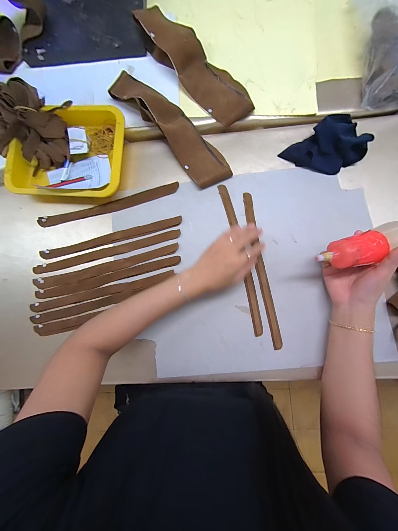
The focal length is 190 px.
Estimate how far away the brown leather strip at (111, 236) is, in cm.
42.9
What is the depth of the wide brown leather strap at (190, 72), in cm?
42.7
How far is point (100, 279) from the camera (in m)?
0.41
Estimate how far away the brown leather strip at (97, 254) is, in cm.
42.8
